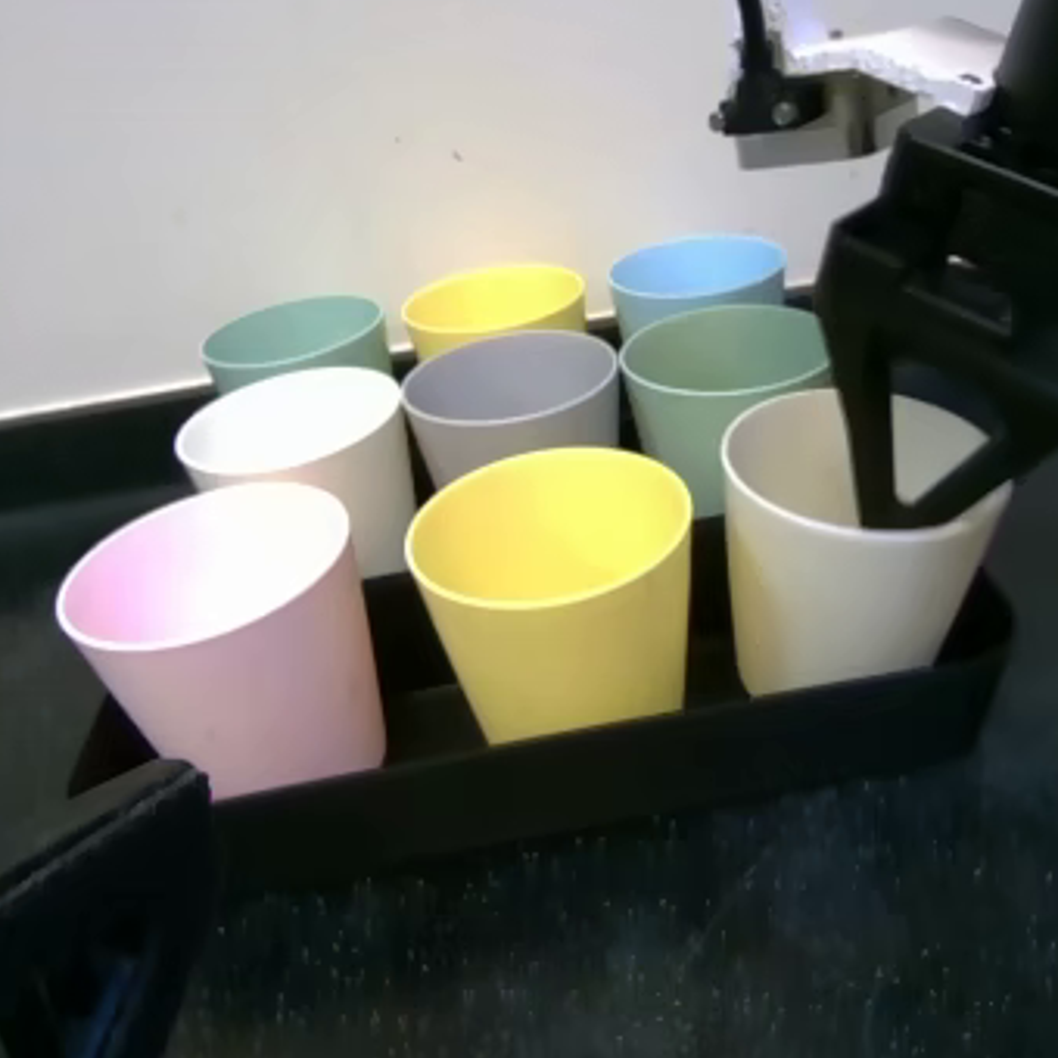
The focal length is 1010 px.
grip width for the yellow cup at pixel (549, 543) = 68 mm.
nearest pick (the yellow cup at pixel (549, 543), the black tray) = The black tray.
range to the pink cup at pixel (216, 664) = 251 mm.
